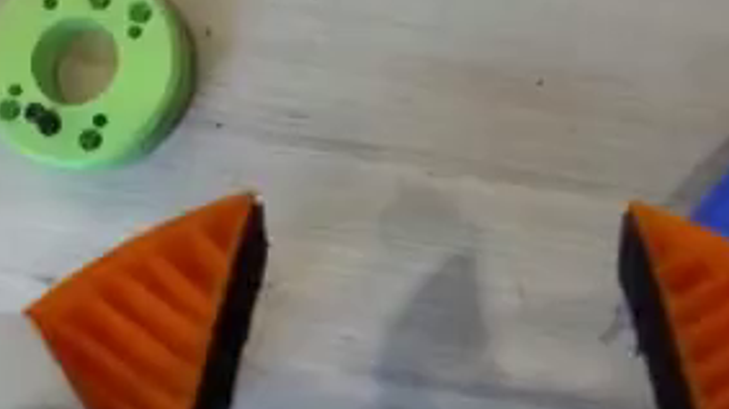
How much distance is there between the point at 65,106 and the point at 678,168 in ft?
0.841

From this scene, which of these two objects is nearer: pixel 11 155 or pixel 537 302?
pixel 537 302

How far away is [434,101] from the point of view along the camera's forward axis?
1.311 ft

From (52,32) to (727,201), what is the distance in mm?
285

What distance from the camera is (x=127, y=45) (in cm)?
40.3

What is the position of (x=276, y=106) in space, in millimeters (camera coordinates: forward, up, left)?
(410, 42, 37)

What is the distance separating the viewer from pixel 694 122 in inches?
15.04

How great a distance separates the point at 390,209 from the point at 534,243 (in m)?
0.062

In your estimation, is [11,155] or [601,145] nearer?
[601,145]

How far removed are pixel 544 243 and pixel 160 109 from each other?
0.553 feet

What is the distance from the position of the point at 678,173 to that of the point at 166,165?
0.712ft

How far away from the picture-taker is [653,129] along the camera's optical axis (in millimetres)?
384

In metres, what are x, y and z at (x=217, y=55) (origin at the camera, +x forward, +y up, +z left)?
(0.416, 0.065, 0.063)

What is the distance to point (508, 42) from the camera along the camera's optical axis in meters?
0.398

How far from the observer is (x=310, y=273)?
0.399m

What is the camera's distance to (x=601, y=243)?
382 millimetres

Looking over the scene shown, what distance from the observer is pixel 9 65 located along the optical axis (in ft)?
1.347

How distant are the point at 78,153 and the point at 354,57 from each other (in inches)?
4.79

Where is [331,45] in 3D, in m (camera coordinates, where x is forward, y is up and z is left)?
(0.409, 0.069, 0.014)

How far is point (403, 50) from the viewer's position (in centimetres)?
40.4
